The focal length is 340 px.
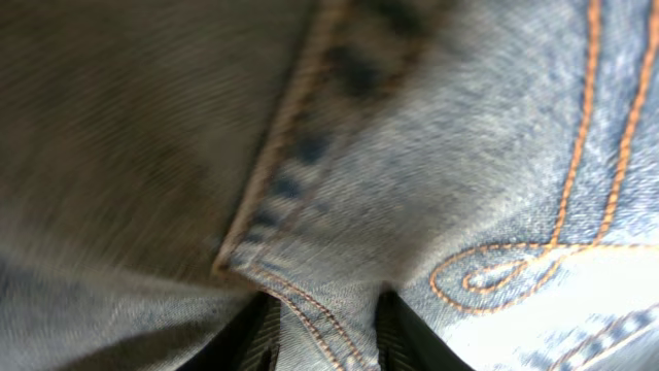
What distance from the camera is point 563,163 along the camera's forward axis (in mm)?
80

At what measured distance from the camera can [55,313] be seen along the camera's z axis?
0.080m

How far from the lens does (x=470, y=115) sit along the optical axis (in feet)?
0.226

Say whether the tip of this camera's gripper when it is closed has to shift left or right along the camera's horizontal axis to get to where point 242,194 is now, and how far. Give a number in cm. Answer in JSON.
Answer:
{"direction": "left", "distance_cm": 1.8}

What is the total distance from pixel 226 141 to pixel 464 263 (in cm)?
7.2

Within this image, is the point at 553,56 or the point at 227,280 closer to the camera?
the point at 553,56

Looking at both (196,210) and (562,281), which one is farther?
(562,281)

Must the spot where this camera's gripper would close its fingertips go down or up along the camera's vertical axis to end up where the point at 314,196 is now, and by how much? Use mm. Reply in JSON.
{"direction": "up", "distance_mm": 31}

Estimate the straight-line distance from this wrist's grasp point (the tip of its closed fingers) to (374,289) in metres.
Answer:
0.014

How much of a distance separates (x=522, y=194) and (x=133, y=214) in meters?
0.091

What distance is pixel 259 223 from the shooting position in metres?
0.076

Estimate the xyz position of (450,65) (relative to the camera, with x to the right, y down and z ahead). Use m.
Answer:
(0.022, -0.022, 0.062)

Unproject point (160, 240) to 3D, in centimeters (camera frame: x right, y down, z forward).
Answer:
(-3.8, 1.2, 7.4)

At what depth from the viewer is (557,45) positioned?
0.062 metres

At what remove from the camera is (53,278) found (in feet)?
0.245

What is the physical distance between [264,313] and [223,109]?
46 millimetres

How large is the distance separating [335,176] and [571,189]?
0.204 ft

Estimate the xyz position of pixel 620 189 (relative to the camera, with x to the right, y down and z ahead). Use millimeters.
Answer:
(77, 1, 88)

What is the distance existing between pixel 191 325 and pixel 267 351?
2.4 cm

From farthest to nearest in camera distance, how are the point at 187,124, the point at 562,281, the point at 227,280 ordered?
the point at 562,281
the point at 227,280
the point at 187,124

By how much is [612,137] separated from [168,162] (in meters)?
0.099

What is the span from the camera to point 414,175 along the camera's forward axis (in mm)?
76

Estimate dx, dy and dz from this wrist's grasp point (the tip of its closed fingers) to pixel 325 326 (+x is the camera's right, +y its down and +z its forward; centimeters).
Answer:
(-0.1, 0.8, 0.4)

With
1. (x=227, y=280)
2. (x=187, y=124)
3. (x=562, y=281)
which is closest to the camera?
(x=187, y=124)

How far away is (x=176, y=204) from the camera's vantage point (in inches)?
2.78

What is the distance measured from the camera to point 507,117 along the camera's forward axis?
0.070 metres

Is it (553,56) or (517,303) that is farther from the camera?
(517,303)
